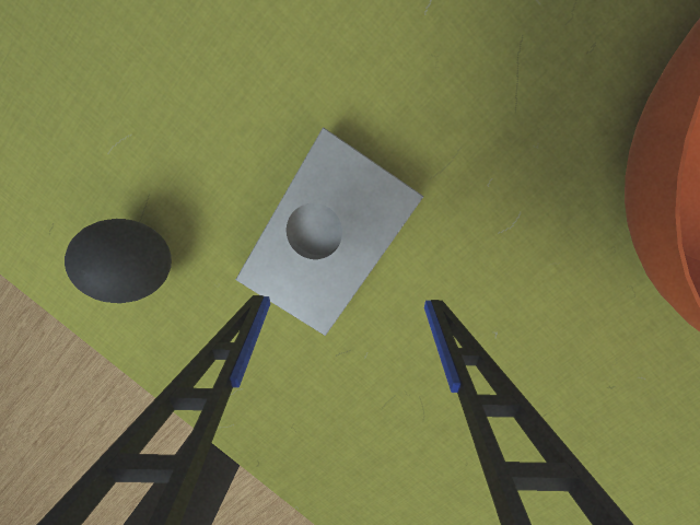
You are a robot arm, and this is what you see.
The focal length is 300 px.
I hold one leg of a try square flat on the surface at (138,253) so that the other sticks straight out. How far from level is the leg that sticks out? Approximately 27°
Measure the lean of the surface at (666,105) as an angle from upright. Approximately 10°
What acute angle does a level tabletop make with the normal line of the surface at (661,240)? Approximately 3°
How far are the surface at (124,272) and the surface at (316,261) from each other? Approximately 87 mm
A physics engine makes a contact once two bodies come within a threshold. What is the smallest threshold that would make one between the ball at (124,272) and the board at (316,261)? Approximately 36 mm
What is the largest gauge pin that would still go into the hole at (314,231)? Approximately 28 mm
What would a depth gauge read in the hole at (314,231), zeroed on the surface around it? Approximately 10 mm
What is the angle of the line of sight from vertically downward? Approximately 15°
